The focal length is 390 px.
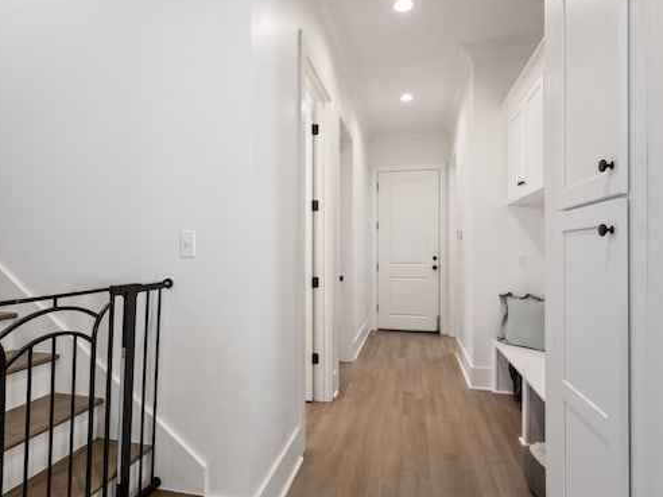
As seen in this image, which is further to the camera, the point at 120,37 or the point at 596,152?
the point at 120,37

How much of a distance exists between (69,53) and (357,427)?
267 cm

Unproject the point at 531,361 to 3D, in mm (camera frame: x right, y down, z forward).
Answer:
(1330, 755, 2700)

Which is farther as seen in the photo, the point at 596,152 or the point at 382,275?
the point at 382,275

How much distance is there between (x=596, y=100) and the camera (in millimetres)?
1169

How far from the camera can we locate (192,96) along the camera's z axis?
160 cm

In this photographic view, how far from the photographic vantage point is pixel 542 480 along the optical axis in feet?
6.08

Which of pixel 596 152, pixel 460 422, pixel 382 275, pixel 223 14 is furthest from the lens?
pixel 382 275

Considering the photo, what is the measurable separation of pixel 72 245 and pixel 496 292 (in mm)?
3160

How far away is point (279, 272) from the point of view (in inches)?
73.8

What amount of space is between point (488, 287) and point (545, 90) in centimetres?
216

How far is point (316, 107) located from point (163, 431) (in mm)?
2426

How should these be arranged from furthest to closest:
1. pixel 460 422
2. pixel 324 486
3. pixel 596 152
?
1. pixel 460 422
2. pixel 324 486
3. pixel 596 152

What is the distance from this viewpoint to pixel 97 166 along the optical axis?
171 centimetres

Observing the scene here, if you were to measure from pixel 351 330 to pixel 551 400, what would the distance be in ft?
9.29

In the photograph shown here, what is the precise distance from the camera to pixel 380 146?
5.85 metres

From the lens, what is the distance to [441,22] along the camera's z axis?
10.1 feet

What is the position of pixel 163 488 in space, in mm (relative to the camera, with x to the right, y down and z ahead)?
(-698, 995, 1609)

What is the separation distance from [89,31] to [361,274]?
3762mm

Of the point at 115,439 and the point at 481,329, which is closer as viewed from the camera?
the point at 115,439

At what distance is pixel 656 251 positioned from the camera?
0.92 meters

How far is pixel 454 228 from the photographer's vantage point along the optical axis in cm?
513

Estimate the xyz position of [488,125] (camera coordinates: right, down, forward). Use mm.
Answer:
(1360, -1068, 3496)
